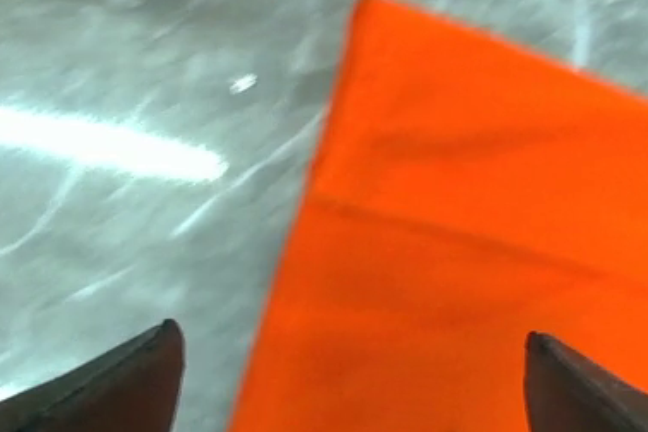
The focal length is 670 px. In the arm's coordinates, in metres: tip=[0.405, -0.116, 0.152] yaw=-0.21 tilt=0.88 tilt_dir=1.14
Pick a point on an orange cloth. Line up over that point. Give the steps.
Orange cloth: pixel (501, 196)
Spot straight below the gripper: (283, 298)
Error right in the image ≈ 0.094 m
Error up in the image ≈ 0.045 m
Image right, in the arm's axes = (cos(yaw), sin(yaw)) = (cos(-0.21), sin(-0.21)) = (0.978, -0.208)
Image up, in the arm's axes = (-sin(yaw), cos(yaw)) = (0.208, 0.978)
Move = error right × image right + error up × image up = 0.094 × (0.978, -0.208) + 0.045 × (0.208, 0.978) = (0.101, 0.024) m
Target = tip + move = (0.405, -0.116) + (0.101, 0.024) = (0.506, -0.092) m
Distance to move = √(0.101² + 0.024²) = 0.104 m
Lined up to begin with (within 0.02 m)? 0.104 ≥ 0.02, so no
